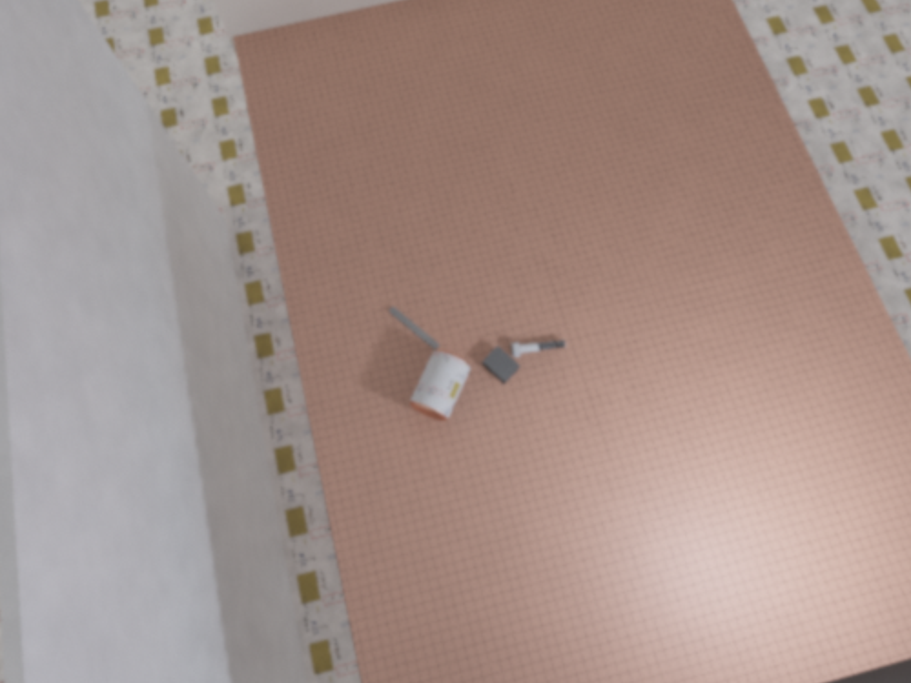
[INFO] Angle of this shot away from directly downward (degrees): 18
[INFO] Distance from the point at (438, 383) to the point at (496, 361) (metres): 0.129
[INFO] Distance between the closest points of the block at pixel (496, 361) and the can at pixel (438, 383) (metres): 0.028
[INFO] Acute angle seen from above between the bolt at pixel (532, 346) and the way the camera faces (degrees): 80
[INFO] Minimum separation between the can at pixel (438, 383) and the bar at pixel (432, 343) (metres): 0.019
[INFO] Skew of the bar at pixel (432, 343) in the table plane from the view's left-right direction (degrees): 40
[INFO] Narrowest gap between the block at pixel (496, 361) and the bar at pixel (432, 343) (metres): 0.086
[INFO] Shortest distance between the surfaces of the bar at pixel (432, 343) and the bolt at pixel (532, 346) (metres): 0.133
